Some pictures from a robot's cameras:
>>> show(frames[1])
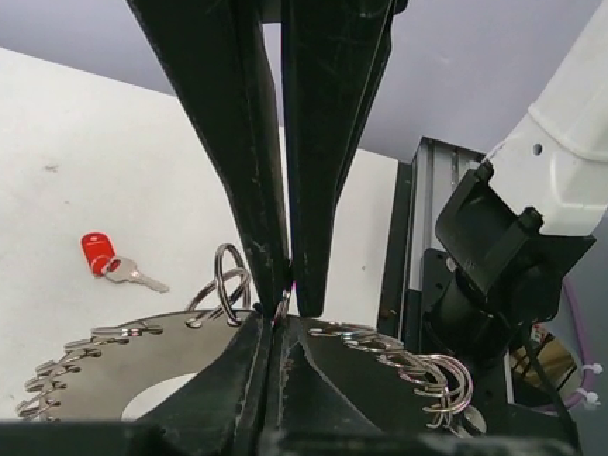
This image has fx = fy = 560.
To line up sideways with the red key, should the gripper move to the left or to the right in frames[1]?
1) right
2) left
2
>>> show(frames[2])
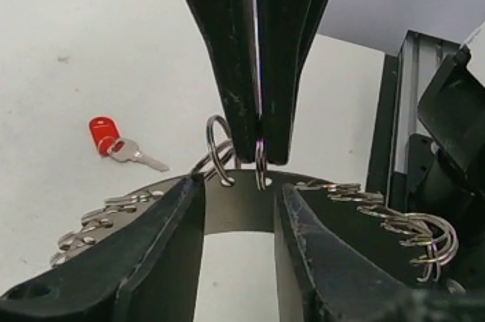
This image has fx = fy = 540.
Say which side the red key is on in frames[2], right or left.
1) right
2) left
2
